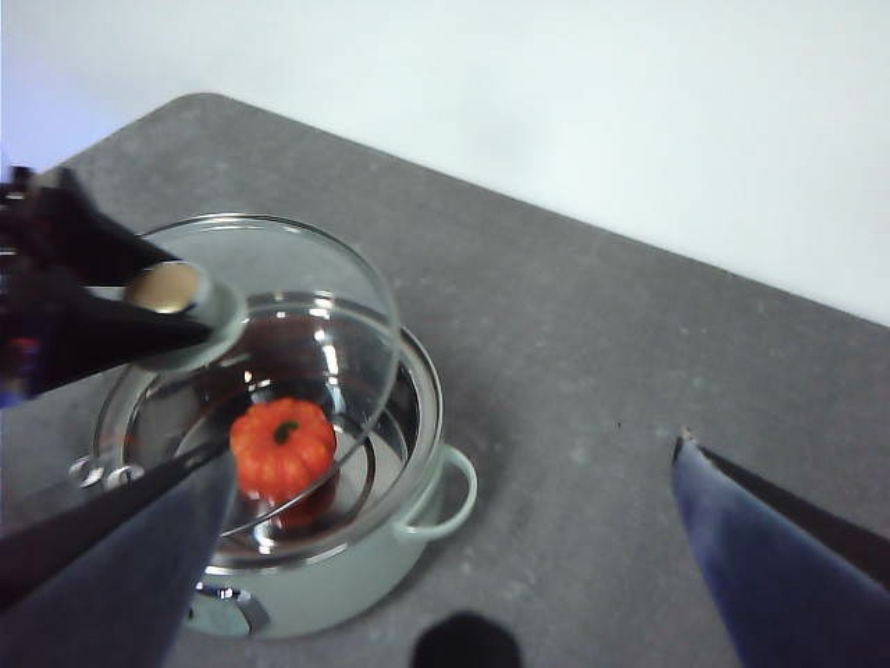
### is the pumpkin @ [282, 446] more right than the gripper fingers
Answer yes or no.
no

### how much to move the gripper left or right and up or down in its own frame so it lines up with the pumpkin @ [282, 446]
0.125m to the left, 0.170m down

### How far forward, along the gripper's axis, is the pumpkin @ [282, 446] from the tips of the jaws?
0.280m

